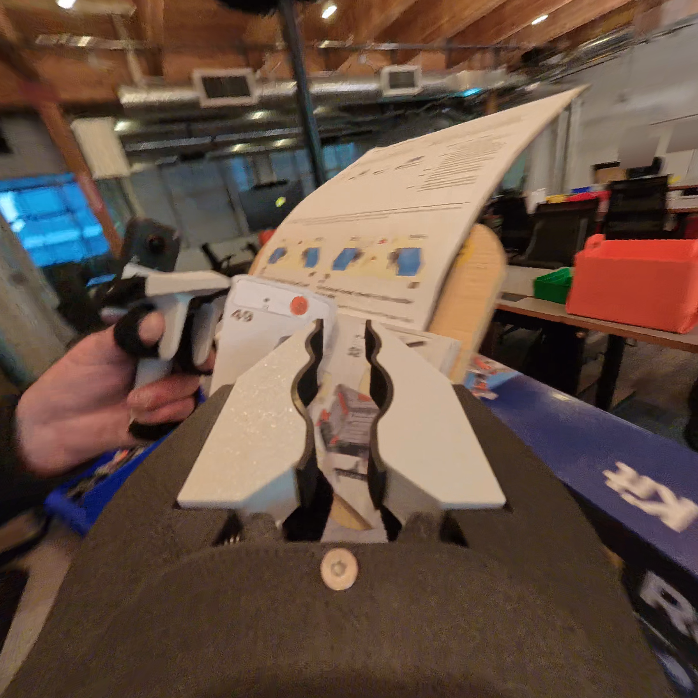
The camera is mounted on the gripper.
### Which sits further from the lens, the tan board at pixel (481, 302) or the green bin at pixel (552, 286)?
green bin

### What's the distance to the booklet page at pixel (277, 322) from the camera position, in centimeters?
19.7

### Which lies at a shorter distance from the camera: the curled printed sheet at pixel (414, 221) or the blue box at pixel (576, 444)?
blue box

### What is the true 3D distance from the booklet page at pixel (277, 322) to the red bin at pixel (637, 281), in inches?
60.9

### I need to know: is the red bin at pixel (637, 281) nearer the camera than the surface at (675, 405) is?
Yep

